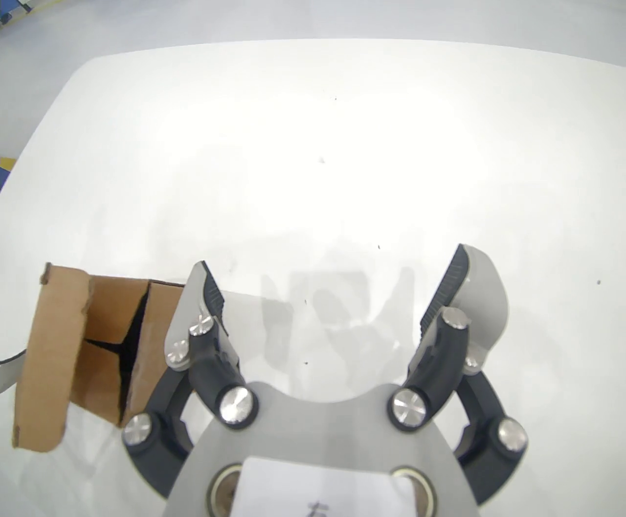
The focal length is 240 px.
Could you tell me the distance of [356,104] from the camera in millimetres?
244

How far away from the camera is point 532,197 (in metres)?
0.191

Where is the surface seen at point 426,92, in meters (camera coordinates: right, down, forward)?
(0.106, -0.154, 0.235)

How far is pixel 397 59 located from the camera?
25.1cm

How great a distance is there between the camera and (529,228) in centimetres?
18.5

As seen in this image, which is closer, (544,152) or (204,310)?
(204,310)

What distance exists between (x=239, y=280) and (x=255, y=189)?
0.091m

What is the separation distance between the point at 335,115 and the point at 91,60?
479 mm

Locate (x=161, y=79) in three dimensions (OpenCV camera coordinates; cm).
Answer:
(-22.4, -23.2, 31.1)

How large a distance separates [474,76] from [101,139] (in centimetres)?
46.0

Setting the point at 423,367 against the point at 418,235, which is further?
the point at 418,235

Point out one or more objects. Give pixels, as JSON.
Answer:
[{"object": "carton", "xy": [98, 353]}]

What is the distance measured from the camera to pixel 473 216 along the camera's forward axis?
19.5 cm

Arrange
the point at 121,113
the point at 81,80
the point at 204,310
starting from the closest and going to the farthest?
1. the point at 204,310
2. the point at 121,113
3. the point at 81,80

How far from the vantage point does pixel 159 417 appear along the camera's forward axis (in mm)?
63

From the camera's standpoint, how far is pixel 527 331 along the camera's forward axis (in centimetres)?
16.5

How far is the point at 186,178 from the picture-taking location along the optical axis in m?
0.254

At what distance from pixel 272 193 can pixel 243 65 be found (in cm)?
19.2
